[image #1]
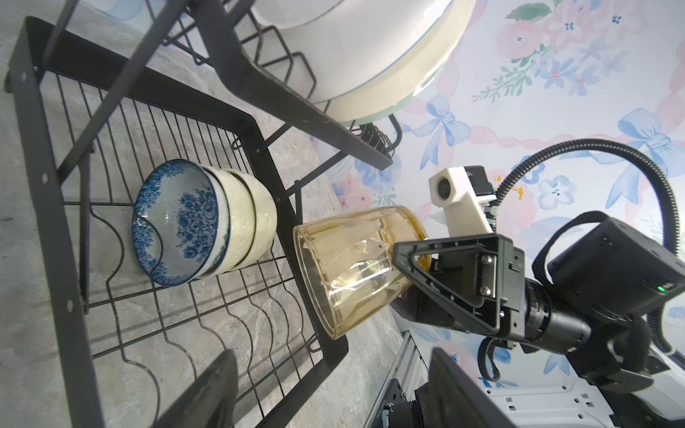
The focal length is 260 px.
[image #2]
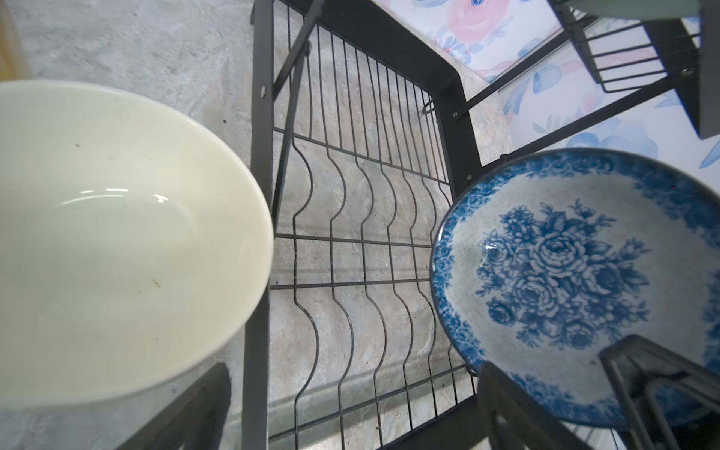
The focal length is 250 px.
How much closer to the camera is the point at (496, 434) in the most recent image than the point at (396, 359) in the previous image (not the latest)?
545 millimeters

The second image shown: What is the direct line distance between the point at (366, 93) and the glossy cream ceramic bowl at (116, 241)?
Around 304 millimeters

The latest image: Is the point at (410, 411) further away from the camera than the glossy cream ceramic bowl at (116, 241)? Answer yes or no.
Yes

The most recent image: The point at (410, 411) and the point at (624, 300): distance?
Around 196 millimeters

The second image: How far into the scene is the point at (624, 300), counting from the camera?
Around 128 millimeters

